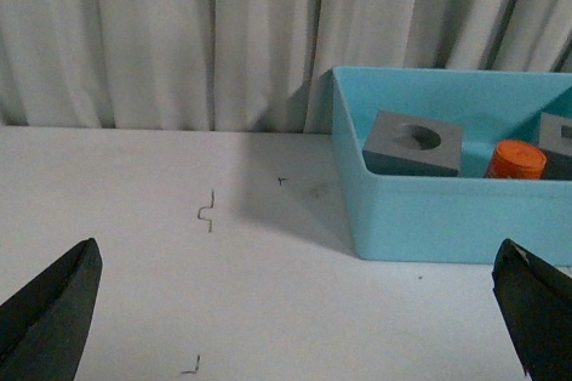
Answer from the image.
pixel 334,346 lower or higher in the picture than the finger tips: lower
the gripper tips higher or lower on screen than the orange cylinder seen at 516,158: lower
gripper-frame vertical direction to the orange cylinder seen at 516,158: down
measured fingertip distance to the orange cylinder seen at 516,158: 0.430 metres
